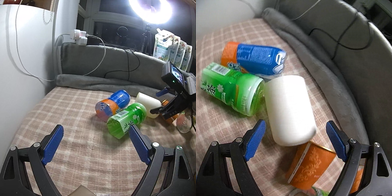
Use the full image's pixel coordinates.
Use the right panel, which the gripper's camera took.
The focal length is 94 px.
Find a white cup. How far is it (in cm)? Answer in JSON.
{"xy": [288, 110], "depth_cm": 11.8}
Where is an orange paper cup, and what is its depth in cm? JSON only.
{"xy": [309, 166], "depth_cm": 10.5}
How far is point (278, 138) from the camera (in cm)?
11.7
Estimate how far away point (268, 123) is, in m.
0.163
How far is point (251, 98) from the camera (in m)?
0.110
